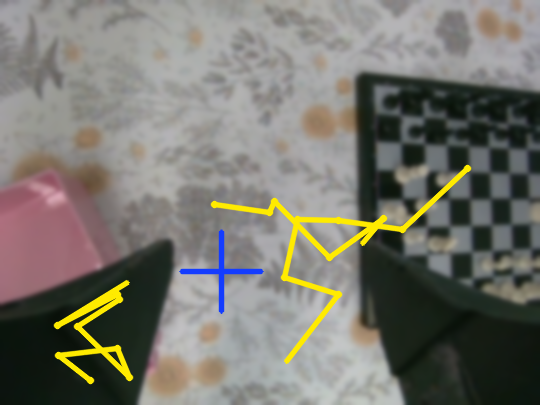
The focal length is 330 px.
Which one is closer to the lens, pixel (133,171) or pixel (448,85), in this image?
Pixel (133,171).
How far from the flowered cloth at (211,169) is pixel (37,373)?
10.9 inches.
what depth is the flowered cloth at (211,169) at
13.1 inches.
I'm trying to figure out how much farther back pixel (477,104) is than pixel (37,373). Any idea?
13.0 inches.
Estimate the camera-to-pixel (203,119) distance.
13.1 inches.
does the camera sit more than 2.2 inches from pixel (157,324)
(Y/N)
Y.
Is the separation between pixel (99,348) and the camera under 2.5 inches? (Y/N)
N.
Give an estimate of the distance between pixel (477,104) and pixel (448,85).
1.7 inches.
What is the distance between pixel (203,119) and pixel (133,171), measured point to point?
3.4 inches.
